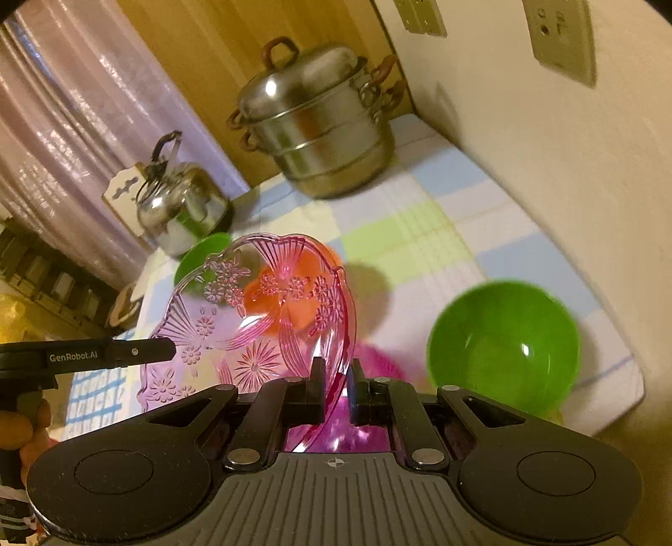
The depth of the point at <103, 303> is 202 centimetres.
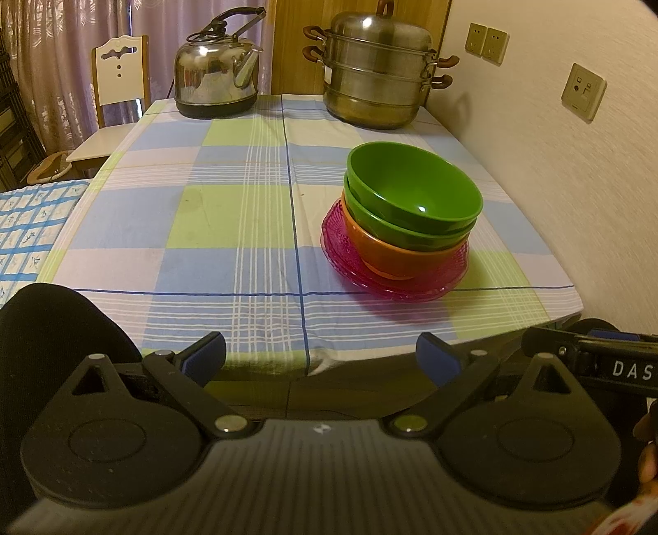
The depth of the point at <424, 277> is 33 centimetres.
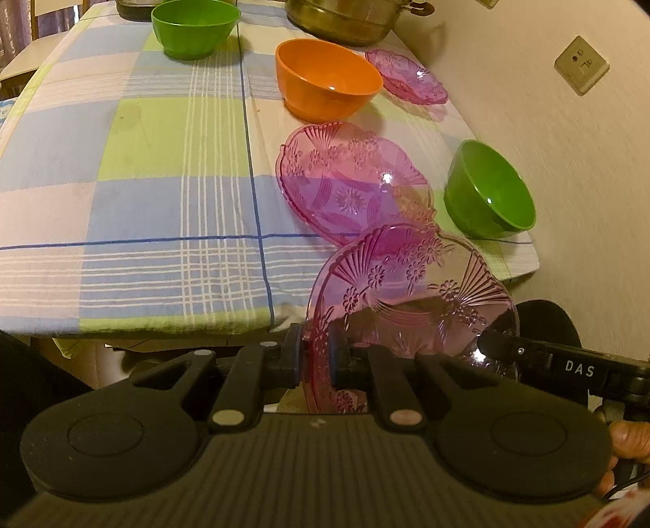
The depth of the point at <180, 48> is 35 centimetres.
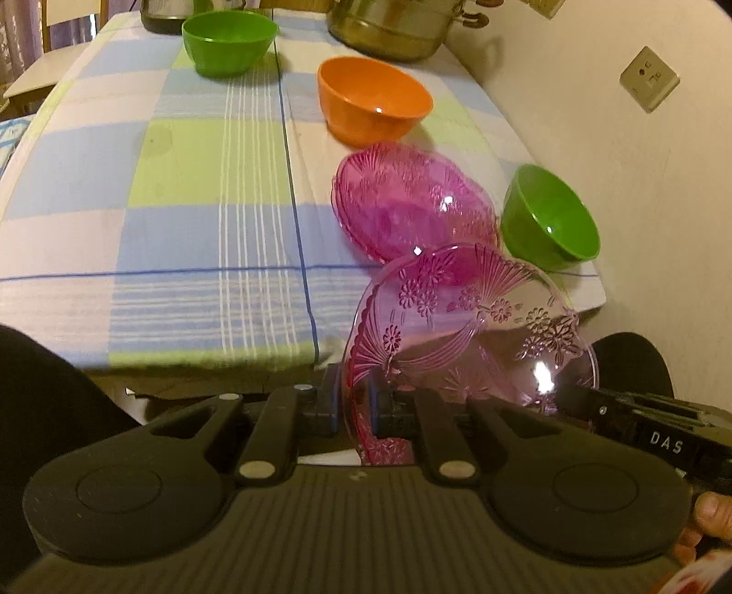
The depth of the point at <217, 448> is 7 centimetres.
